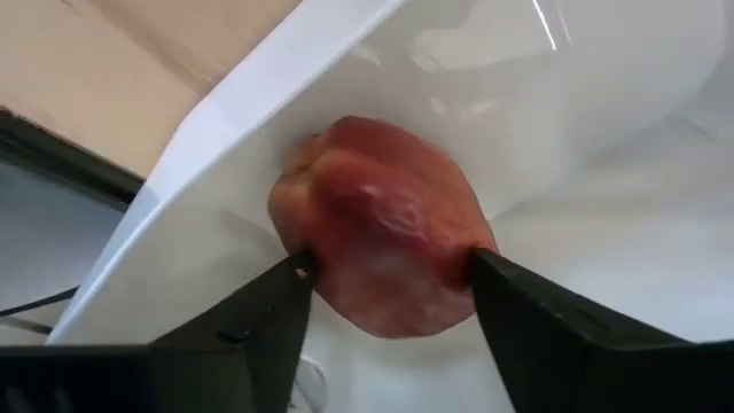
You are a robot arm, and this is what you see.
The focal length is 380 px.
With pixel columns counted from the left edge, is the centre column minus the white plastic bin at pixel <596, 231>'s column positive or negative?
negative
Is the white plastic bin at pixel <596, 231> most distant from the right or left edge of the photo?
left
